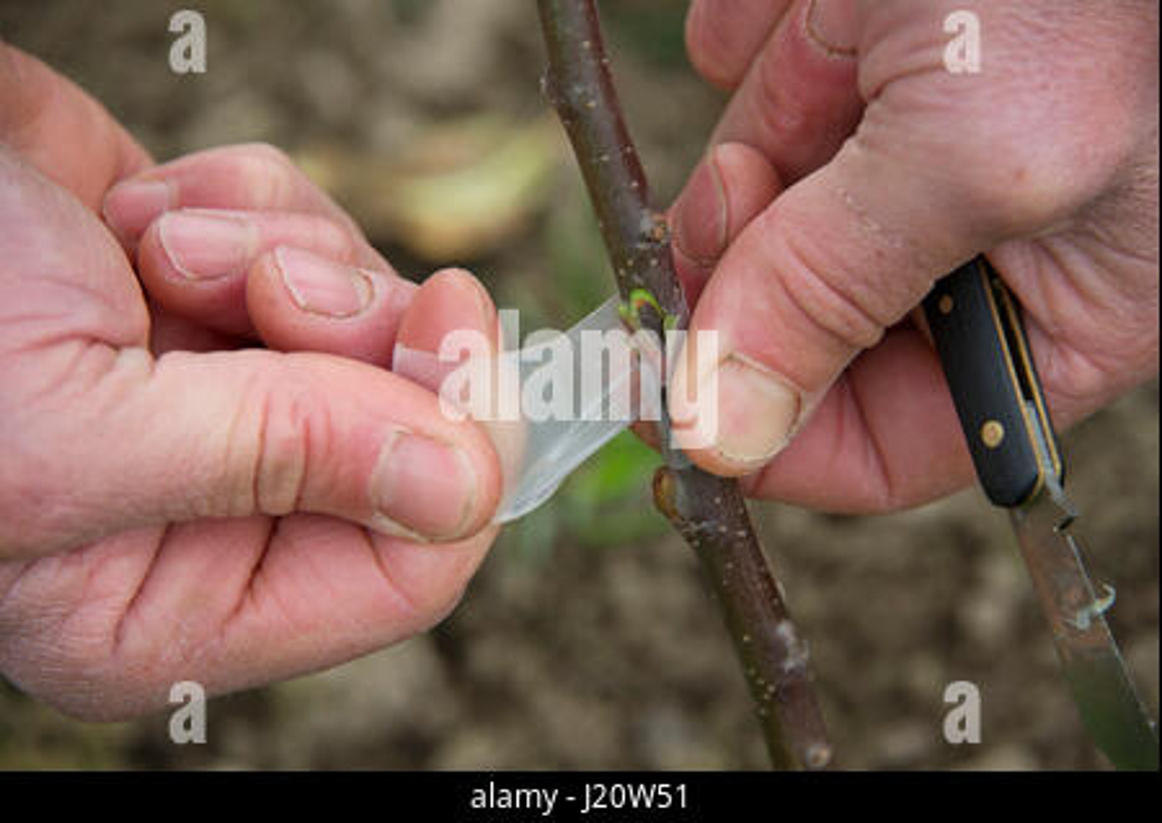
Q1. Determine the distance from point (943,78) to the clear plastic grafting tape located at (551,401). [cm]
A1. 8.8 cm

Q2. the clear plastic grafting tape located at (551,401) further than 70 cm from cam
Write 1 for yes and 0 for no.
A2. 0

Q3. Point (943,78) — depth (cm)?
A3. 29.9 cm

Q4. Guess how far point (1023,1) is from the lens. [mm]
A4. 303 mm

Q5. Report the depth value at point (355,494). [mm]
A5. 308 mm

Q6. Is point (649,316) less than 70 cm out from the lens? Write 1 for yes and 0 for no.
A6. 1

